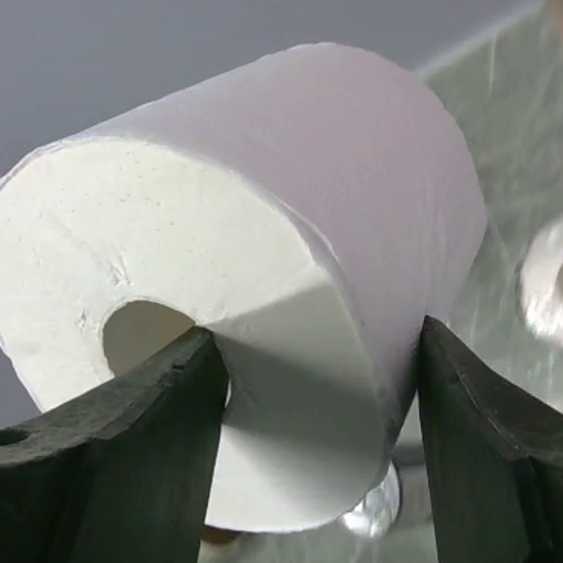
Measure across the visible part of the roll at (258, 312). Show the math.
True size ≈ 10.2 cm
Opposite edges: (170, 96), (341, 513)
Apparent size = √((341 − 170)² + (513 − 96)²) = 451 px
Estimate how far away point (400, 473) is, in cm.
47.6
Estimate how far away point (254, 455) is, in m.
0.140
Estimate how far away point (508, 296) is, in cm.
55.4
